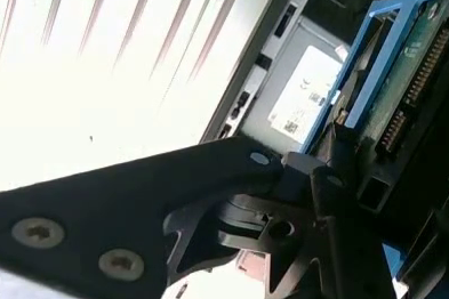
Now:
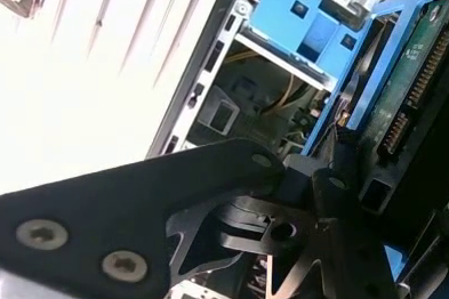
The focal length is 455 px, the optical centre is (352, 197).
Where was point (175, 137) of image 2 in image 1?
[293, 5]
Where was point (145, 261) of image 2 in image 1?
on the gripper
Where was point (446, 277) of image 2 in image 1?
on the gripper
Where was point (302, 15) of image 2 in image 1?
out of view
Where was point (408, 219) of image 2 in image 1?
moved
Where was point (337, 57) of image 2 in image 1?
out of view
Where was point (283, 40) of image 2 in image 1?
out of view
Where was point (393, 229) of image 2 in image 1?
moved
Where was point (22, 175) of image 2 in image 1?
[77, 96]
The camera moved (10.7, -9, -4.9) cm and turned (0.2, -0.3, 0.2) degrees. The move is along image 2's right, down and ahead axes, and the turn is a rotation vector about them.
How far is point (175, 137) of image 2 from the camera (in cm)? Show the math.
Same point in image 1: (293, 5)
Lens distortion: small
With the camera's turn undone = (293, 5) rotated by (-0.2, 0.3, -0.2) degrees = (295, 7)
Parallax in y = 7 - 137 = -130 px
Pixels from centre = 7 - 197 = -190 px
Depth = (focal length * move down - pixels from centre * move ahead) / parallax = (455 * (-9) - (-190) * (-4.9)) / (-130) = (-4095 - 931) / (-130) = -5026 / (-130) = 38.7 cm
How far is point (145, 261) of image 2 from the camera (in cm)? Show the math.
Same point in image 1: it moves with the camera, so can't triangulate
Depth by eye ~ 7.2 cm
